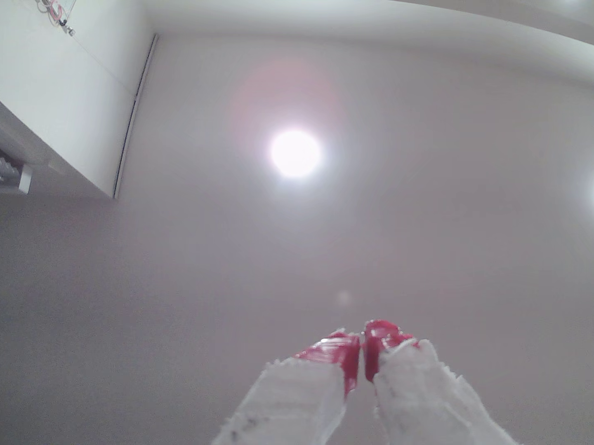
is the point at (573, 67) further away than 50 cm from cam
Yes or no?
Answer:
yes
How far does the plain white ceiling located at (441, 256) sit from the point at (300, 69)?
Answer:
44.9 cm
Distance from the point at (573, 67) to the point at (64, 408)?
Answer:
126.3 cm
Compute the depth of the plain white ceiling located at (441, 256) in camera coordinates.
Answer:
86.9 cm
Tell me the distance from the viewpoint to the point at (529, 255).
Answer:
85.6 cm
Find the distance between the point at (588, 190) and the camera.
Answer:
87.3 cm
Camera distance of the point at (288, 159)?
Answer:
92.5 cm
